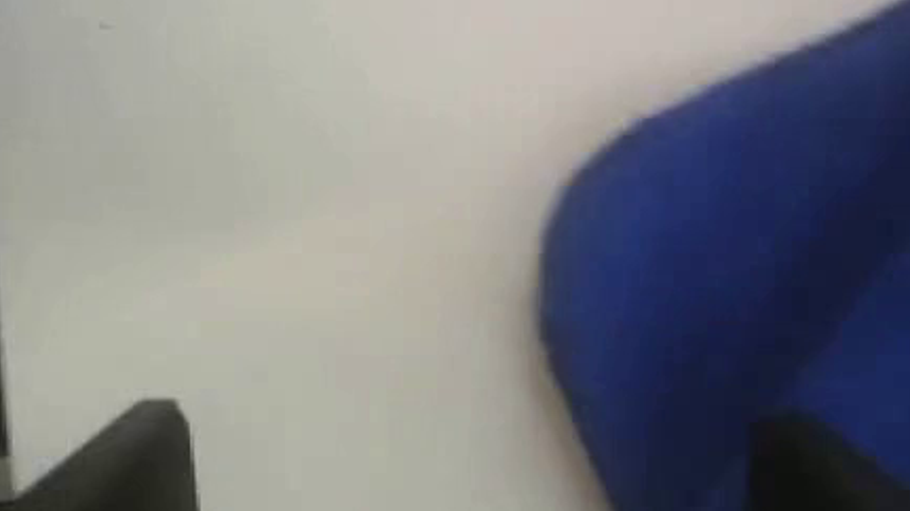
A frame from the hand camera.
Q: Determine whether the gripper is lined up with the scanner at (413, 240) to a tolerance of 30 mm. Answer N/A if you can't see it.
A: N/A
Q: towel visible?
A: yep
